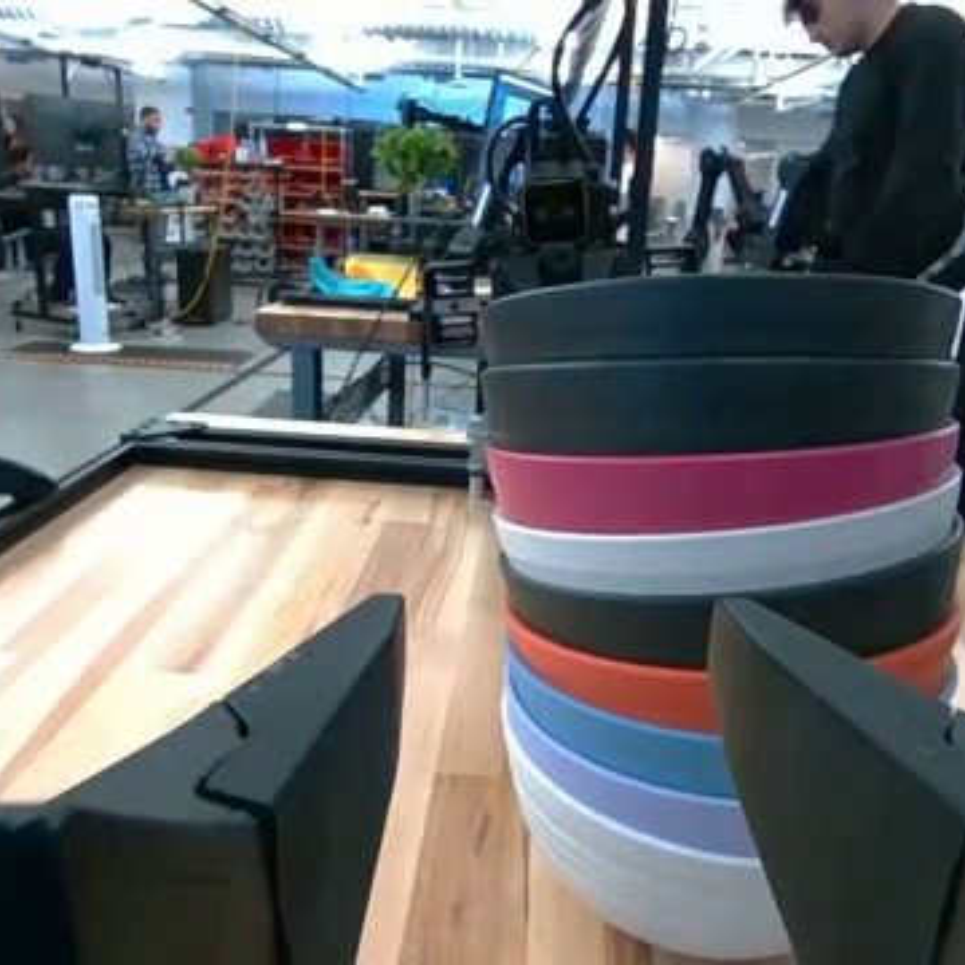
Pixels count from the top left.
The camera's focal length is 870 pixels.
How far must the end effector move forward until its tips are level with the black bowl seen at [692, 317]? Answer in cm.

12.0 cm

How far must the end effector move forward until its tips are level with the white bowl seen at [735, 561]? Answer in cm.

10.1 cm

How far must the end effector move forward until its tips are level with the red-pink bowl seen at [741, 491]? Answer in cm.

10.6 cm

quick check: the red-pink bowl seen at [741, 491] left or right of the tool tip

Right

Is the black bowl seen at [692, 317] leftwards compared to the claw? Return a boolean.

False

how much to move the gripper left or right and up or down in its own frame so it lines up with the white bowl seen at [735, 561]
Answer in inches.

2.0 in right; 1.4 in down

